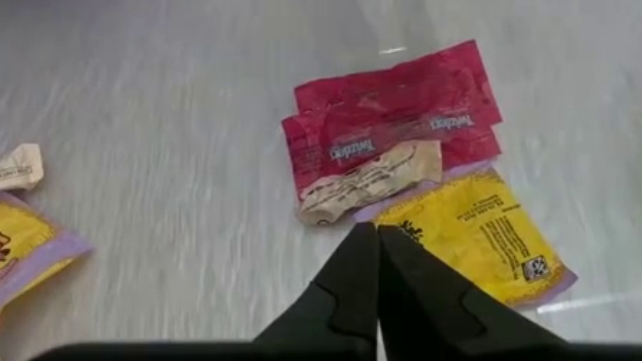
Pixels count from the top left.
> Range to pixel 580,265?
216 mm
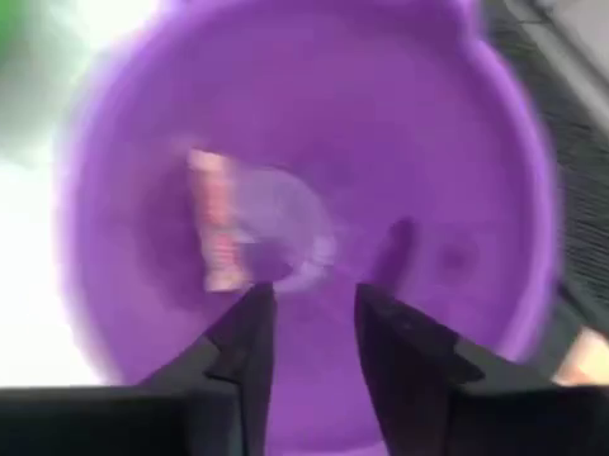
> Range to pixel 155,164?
147 mm
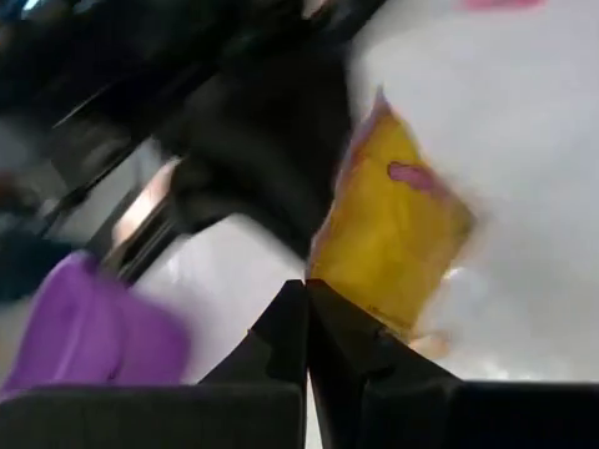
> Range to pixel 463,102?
312 mm
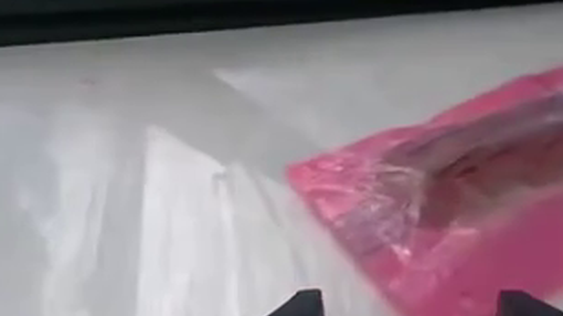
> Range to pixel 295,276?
130 mm
